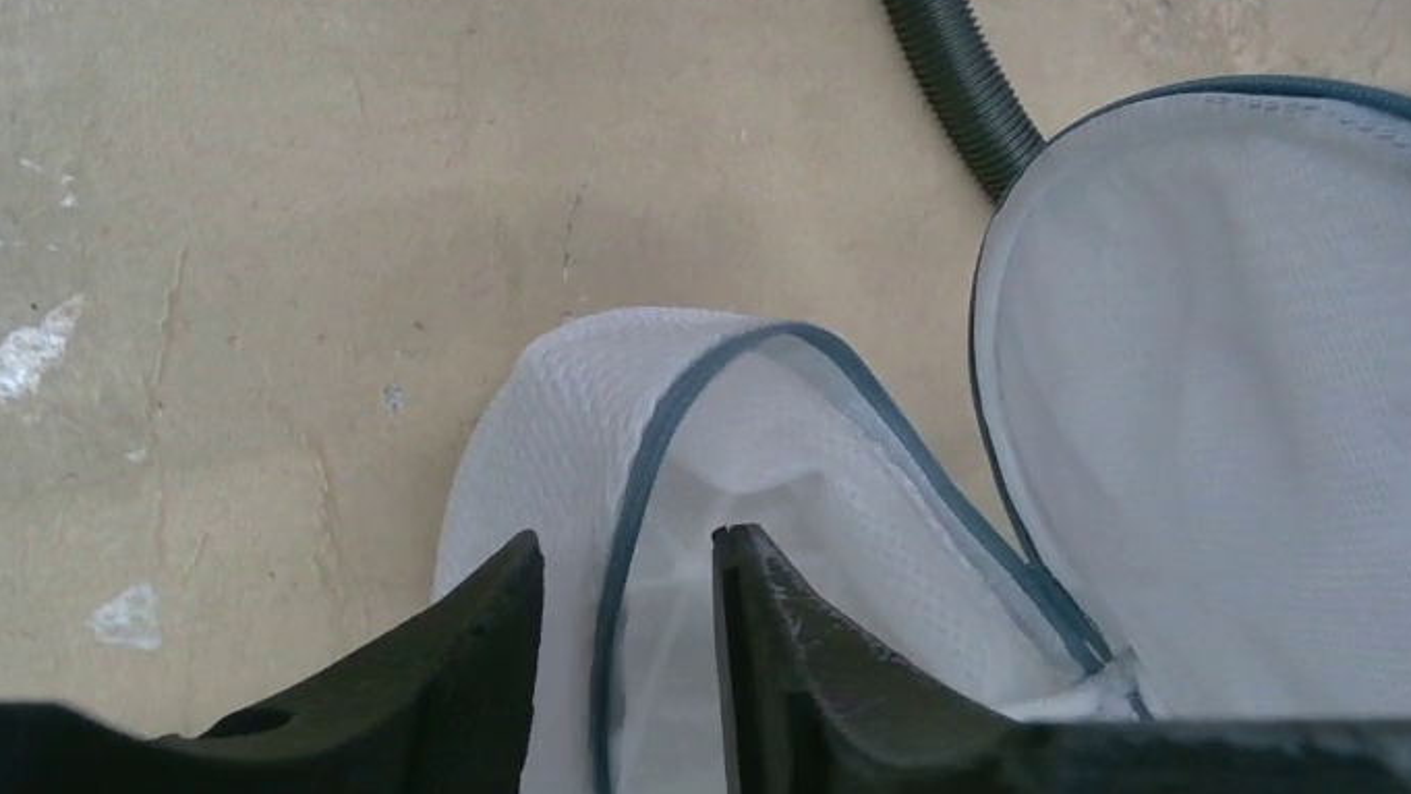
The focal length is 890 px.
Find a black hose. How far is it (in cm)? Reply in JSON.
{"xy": [970, 98], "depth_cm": 30.7}
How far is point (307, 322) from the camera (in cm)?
23.9
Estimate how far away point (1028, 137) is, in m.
0.314
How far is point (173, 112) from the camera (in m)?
0.224
